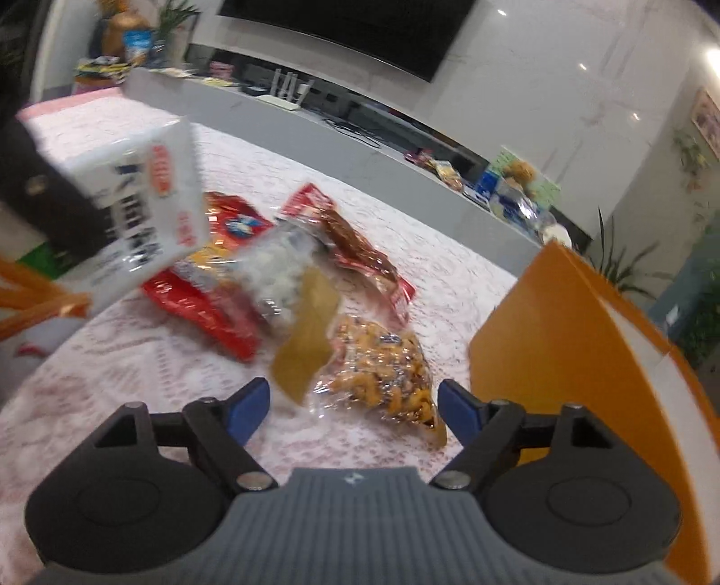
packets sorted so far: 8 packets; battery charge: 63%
Q1. Estimate how far from the lens the white packet at (149, 202) is. Round it.
A1. 0.1 metres

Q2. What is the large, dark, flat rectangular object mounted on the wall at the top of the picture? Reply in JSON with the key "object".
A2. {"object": "television screen"}

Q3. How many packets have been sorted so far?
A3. So far, 8 packets have been sorted.

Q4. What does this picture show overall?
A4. A robotic gripper reaches over a table covered with a patterned cloth, where several snack packets lie near an open box, with a long shelf and a dark screen in the background.

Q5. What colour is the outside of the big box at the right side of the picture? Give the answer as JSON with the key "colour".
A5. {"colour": "orange"}

